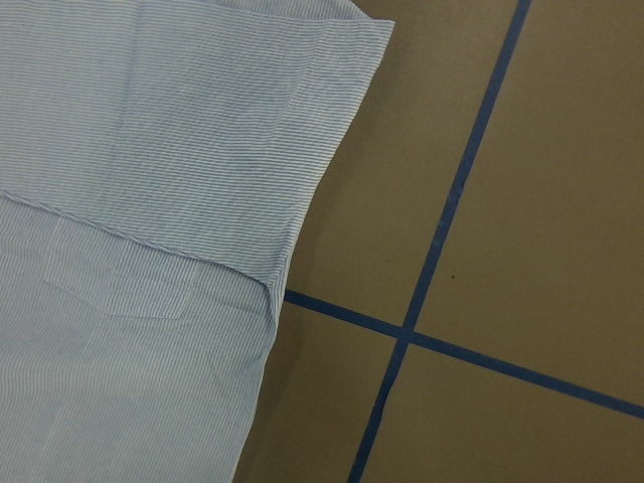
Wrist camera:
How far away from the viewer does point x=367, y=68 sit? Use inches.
14.2 in.

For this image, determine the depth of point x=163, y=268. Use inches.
14.4 in.

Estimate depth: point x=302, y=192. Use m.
0.359 m.

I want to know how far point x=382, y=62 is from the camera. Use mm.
370 mm.

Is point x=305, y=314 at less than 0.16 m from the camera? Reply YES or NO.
NO.

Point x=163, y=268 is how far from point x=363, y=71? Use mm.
219 mm.

